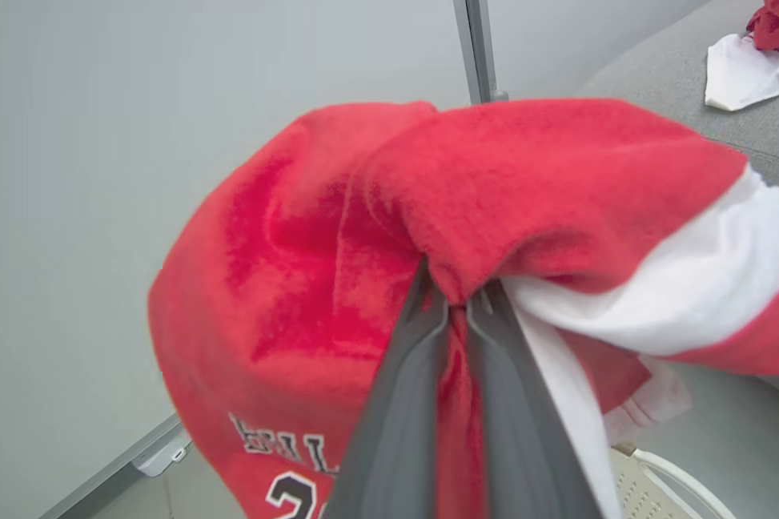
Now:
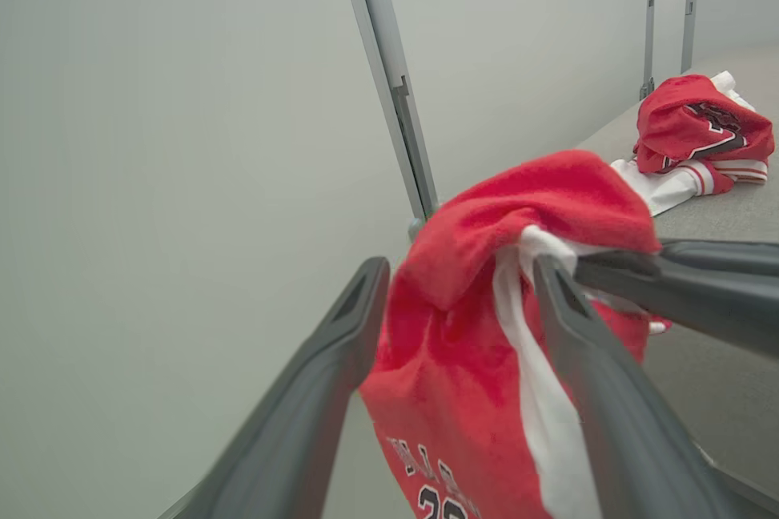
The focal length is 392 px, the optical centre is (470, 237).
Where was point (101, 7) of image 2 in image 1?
out of view
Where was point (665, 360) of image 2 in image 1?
hidden
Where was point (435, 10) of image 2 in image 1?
out of view
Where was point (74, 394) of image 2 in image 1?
[142, 256]
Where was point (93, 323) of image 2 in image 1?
[155, 186]
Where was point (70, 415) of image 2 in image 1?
[140, 276]
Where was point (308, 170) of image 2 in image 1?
[366, 38]
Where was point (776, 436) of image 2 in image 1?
out of view
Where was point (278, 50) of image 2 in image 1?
out of view
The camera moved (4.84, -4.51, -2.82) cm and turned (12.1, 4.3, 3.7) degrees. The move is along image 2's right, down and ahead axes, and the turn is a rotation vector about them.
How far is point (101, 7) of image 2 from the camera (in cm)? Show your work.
In image 1: out of view, so can't triangulate
Depth ≈ 38.3 cm
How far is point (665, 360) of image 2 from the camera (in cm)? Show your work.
In image 1: hidden, so can't triangulate
Depth ≈ 39.6 cm
